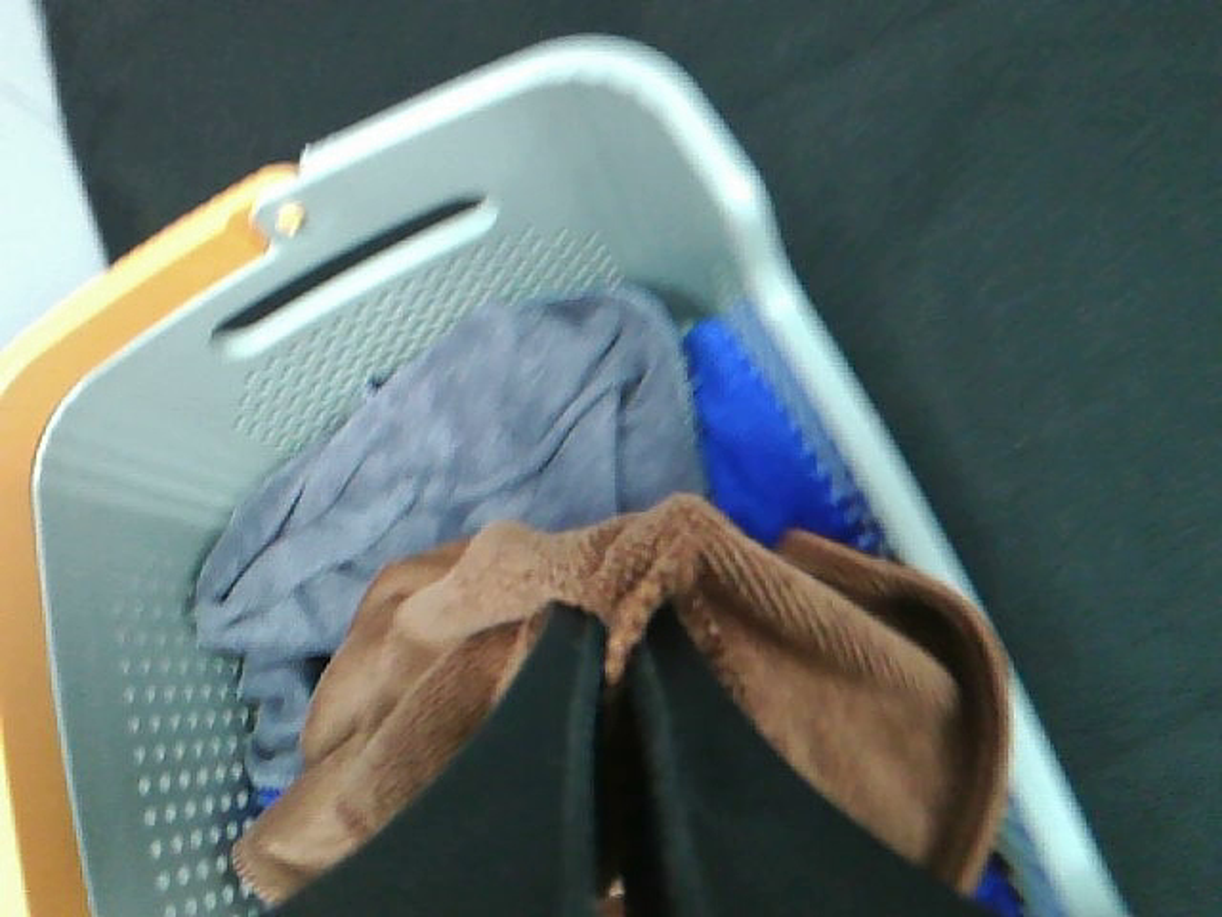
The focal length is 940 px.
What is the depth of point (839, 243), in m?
0.45
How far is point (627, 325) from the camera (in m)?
0.41
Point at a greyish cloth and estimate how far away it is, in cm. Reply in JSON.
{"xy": [478, 442], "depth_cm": 40.8}
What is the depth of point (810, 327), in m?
0.28
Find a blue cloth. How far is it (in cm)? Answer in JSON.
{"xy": [743, 430], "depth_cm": 39.0}
